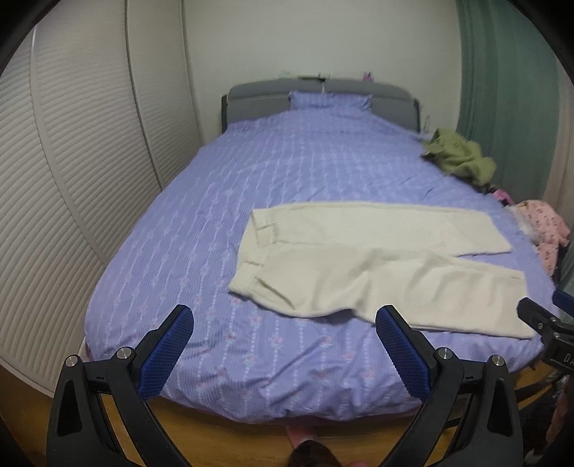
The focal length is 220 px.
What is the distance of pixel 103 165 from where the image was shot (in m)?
0.97

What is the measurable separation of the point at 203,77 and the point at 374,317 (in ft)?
8.39

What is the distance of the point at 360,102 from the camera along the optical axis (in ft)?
4.95

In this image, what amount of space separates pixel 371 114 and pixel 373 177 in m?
1.02

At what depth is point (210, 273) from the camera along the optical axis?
0.53 metres

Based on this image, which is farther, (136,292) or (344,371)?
(136,292)

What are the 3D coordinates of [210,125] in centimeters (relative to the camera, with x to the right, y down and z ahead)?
(-82.4, -131.5, 212.4)

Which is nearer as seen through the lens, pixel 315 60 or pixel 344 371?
pixel 344 371

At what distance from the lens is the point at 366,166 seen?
2.951 feet

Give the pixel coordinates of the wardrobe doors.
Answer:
(72, 161)

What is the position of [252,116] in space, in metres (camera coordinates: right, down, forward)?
(-0.278, -1.123, 1.713)

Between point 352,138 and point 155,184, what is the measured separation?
5.018 ft

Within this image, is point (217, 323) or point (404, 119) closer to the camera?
point (217, 323)

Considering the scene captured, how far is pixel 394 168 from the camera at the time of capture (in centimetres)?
89.1

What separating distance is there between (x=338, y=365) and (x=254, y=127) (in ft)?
5.49

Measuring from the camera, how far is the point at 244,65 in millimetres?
1669

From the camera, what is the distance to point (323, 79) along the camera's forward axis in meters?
1.65

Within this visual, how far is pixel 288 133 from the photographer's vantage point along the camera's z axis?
1.34 meters
